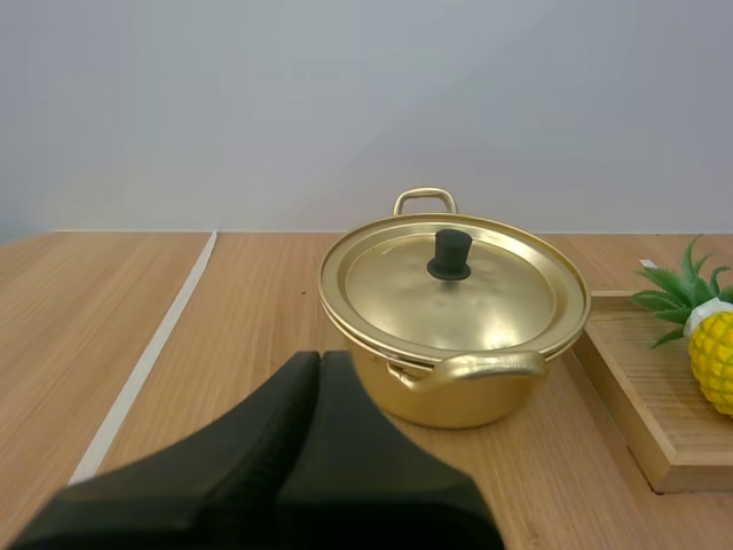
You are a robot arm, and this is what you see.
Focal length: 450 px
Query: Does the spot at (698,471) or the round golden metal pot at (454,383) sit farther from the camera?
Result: spot at (698,471)
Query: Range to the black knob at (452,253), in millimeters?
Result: 272
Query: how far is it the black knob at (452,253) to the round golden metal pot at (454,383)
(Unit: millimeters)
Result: 96
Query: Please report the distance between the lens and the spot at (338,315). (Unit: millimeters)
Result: 253
